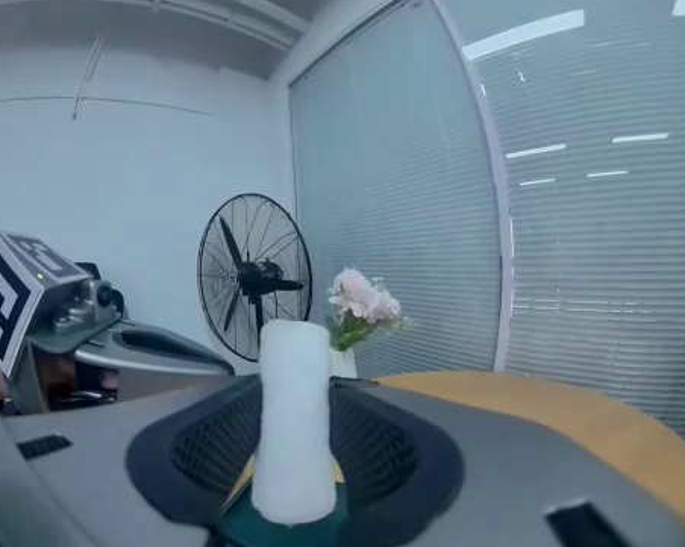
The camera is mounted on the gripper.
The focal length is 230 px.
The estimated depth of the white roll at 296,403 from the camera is 10 centimetres.
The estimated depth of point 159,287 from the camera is 107 centimetres.
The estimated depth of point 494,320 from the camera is 75 centimetres.
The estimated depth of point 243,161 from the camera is 141 centimetres.
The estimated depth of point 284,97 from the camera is 141 centimetres.
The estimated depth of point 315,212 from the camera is 130 centimetres.
